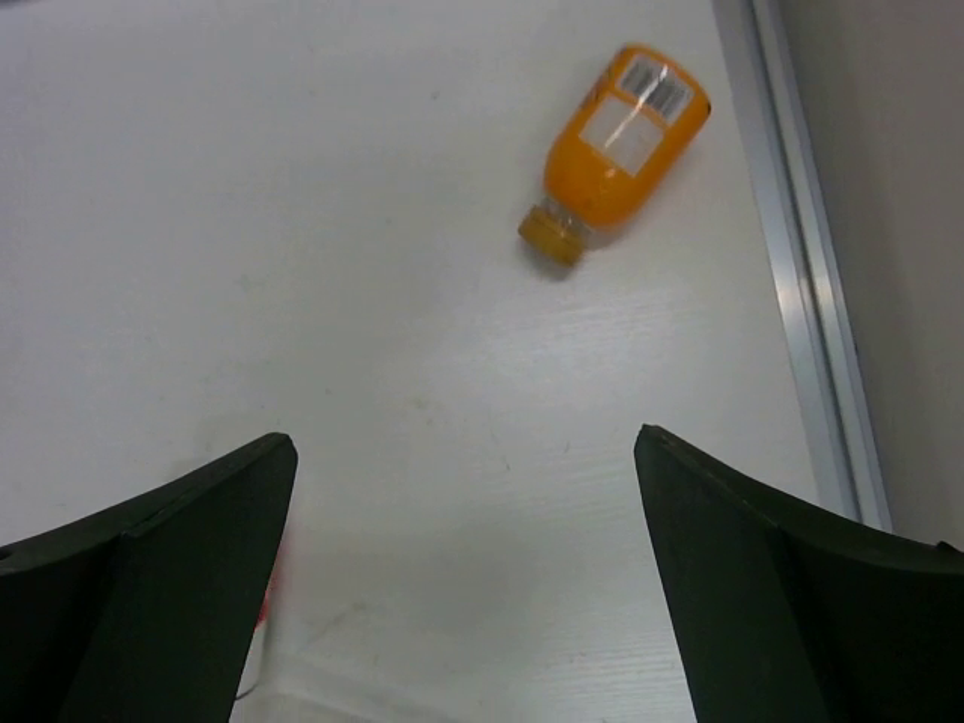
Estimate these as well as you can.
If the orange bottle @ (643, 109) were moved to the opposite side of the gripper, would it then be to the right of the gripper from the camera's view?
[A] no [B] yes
A
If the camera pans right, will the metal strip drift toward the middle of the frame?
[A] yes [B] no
A
